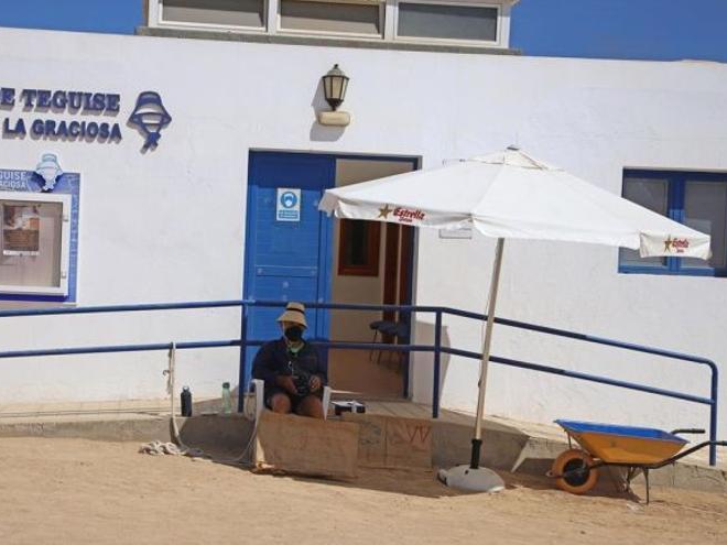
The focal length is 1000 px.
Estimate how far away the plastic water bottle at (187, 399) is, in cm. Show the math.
Endpoints: (185, 386), (186, 417)
Real size ≈ 25.8 cm
Apparent size = √((186 - 185)² + (417 - 386)²) = 31 px
Distance from the camera = focal length · real size / apparent size = 1000 · 25.8 / 31 = 832.3 cm
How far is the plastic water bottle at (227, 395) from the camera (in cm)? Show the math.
Endpoints: (226, 381), (226, 413)
Real size ≈ 27.7 cm
Apparent size = 413 - 381 = 32 px
Distance from the camera = focal length · real size / apparent size = 1000 · 27.7 / 32 = 865.6 cm
